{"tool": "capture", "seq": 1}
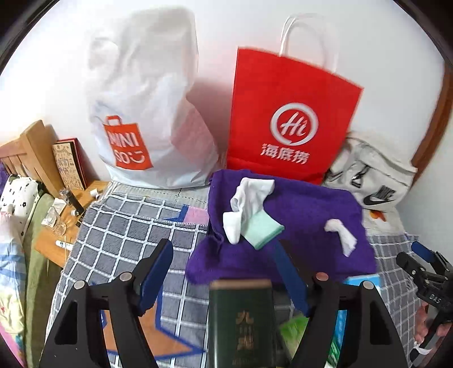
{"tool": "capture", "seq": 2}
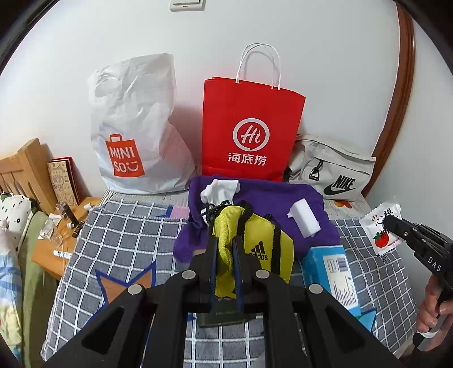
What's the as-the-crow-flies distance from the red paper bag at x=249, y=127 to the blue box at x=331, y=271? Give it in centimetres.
It comes to 34.3 cm.

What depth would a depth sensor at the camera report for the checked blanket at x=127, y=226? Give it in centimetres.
Maybe 34.0 cm.

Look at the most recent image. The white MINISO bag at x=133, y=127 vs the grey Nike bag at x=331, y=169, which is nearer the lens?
The white MINISO bag, by the look of it.

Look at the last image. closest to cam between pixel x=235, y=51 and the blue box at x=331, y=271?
The blue box at x=331, y=271, by the look of it.

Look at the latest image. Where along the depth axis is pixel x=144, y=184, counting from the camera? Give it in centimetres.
Depth: 37.1 cm.

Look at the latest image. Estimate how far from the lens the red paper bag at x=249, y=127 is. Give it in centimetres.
Estimated at 36.8 cm.

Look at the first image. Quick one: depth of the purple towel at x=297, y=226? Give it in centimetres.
Somewhere near 31.8 cm.

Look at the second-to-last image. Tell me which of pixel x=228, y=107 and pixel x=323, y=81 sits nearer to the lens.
That would be pixel x=323, y=81.

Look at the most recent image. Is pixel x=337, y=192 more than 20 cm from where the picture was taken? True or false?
true

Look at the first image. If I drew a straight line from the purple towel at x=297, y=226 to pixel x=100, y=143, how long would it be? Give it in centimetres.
approx 41.4 cm

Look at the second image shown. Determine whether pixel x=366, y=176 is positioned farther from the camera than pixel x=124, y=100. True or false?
true

